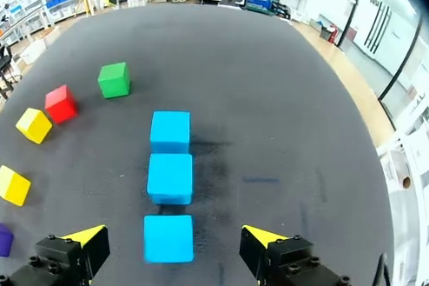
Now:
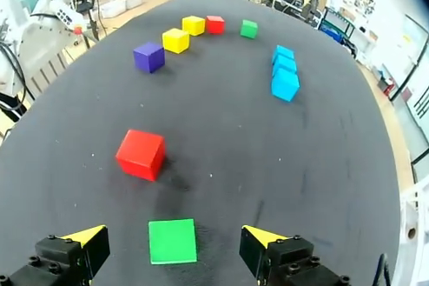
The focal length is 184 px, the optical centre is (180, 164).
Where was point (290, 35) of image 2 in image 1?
[198, 42]
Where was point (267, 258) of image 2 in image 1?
on the gripper
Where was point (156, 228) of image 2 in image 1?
moved
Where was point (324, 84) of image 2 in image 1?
[266, 139]
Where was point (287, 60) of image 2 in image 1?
[167, 164]
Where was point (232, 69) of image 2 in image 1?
[81, 222]
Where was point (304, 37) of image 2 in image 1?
[222, 35]
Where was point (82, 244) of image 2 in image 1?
on the gripper
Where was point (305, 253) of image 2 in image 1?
on the gripper
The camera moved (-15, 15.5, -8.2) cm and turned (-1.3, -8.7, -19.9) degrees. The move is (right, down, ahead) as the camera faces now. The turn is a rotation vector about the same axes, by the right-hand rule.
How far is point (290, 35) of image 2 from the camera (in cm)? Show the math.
Match in image 1: (198, 42)
Lens distortion: too large to triangulate
Estimated depth: about 32.6 cm
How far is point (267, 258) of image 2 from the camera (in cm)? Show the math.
Match in image 1: it moves with the camera, so can't triangulate
Estimated depth: about 6.5 cm
